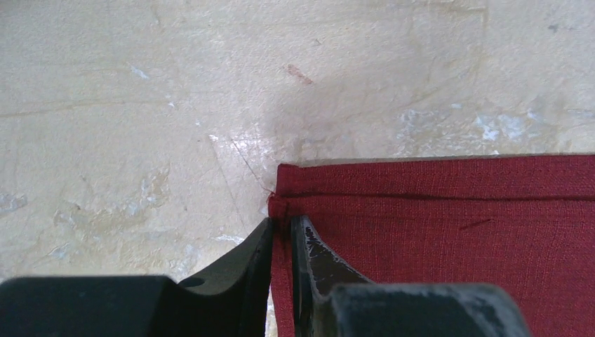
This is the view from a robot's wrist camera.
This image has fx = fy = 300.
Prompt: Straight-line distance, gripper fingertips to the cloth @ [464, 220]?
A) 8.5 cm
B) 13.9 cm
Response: A) 8.5 cm

